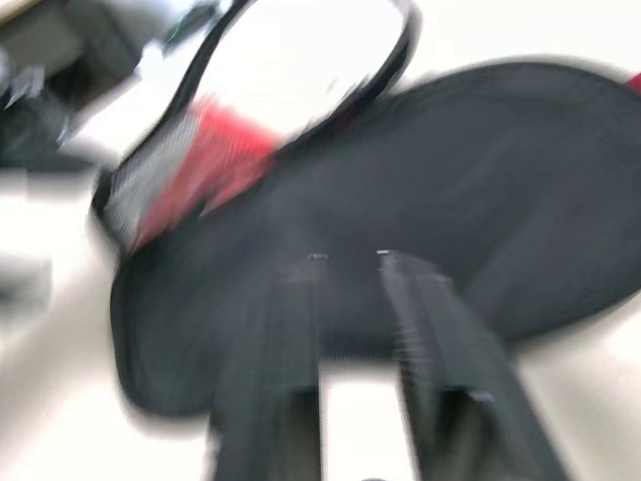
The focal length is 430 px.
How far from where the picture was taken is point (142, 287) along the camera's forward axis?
0.806 ft

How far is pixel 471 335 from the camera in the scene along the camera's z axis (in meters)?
0.070

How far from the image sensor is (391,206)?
0.219m

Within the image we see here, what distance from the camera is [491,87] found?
24.1cm

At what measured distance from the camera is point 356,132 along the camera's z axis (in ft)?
0.860

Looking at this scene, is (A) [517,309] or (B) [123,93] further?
(B) [123,93]

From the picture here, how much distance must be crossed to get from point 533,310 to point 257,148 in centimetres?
18.2

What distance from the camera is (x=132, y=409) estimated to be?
0.684ft

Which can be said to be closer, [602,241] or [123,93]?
[602,241]

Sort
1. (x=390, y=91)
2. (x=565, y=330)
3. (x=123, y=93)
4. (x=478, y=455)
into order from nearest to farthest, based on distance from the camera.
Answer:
(x=478, y=455)
(x=565, y=330)
(x=390, y=91)
(x=123, y=93)

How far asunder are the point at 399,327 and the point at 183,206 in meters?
0.226

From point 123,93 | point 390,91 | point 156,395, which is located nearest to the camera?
point 156,395

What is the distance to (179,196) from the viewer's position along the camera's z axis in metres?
0.277

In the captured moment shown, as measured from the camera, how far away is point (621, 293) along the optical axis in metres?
0.152

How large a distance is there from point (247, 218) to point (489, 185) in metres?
0.130

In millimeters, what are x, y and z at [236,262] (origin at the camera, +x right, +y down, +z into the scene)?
(-46, 12, 234)

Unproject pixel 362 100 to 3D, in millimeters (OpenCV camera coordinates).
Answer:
(26, -85, 261)

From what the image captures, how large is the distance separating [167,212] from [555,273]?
21.9cm

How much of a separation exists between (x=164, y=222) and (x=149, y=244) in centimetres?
1.7

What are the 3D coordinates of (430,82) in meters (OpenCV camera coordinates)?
(0.066, -0.095, 0.258)

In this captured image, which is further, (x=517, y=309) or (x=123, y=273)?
(x=123, y=273)

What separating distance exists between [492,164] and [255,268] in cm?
13.1

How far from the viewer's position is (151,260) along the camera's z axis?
0.255 metres
